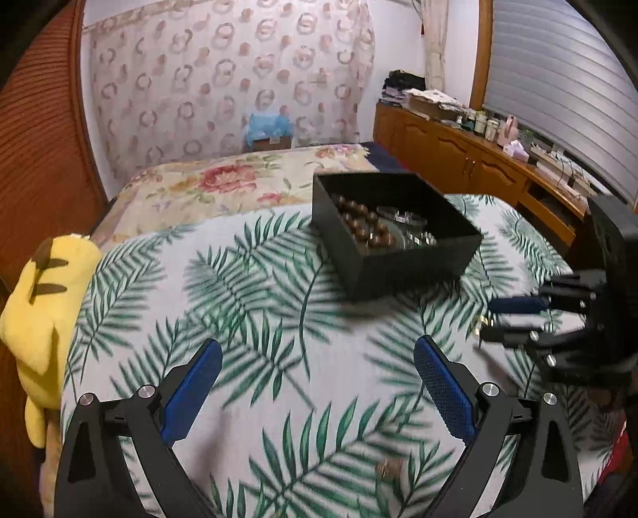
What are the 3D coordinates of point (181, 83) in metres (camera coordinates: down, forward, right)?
(-1.383, 1.183, -1.011)

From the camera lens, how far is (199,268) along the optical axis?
8.53 inches

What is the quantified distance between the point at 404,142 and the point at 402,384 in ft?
6.48

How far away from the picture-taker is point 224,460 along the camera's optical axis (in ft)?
0.35

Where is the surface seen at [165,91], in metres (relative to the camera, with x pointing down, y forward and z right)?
(-1.328, 1.173, -1.136)

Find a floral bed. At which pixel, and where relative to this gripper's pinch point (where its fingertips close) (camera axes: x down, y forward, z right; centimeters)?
(223, 183), offset (-40.8, 81.7, -40.6)

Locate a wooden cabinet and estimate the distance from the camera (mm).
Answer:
(459, 159), 1241 mm

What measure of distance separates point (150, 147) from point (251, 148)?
854mm

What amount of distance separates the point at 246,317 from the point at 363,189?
182mm

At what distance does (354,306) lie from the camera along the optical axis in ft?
0.64

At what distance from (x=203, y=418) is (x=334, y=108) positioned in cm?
218.0

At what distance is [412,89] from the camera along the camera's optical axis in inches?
55.24

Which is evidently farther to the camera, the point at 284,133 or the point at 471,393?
the point at 284,133

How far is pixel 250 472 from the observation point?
10.5 cm

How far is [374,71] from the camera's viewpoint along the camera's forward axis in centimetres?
157.7

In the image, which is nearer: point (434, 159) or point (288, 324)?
point (288, 324)

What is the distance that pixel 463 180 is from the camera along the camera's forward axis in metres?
1.26

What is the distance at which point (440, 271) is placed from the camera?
0.20 m

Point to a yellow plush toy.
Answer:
(44,303)
